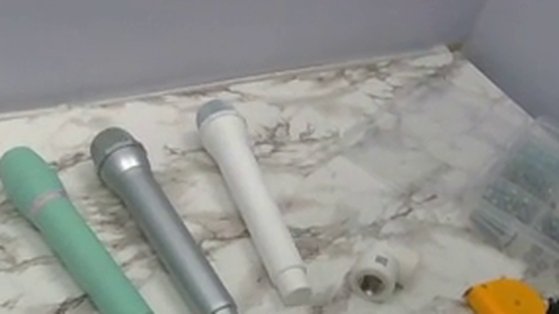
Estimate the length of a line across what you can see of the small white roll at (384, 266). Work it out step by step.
Real size ≈ 4.9 cm
Edge pixels: (369, 298), (394, 248)
Apparent size = √((394 − 369)² + (298 − 248)²) = 56 px
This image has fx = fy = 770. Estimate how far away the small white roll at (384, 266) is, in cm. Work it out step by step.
Depth = focal length × real size / apparent size = 770 × 4.9 / 56 = 67.4 cm
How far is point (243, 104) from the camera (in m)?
0.832
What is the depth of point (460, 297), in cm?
68.6
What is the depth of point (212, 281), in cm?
61.1
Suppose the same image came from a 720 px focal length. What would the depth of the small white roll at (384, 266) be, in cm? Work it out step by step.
Depth = focal length × real size / apparent size = 720 × 4.9 / 56 = 63.0 cm
